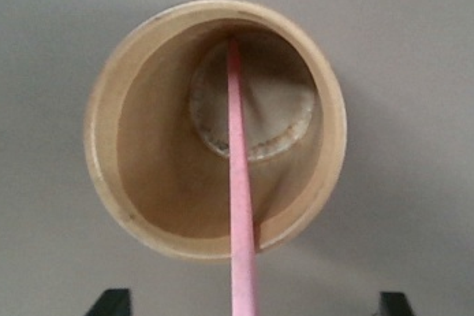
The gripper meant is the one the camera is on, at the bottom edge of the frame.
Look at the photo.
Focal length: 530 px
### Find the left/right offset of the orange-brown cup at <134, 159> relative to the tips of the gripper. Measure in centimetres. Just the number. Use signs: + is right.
-4.5

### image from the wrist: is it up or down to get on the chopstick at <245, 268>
up

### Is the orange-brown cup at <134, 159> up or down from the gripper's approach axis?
up

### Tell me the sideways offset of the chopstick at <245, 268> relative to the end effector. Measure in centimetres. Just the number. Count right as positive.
-0.4

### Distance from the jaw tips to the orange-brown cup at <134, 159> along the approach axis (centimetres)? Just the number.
2.6

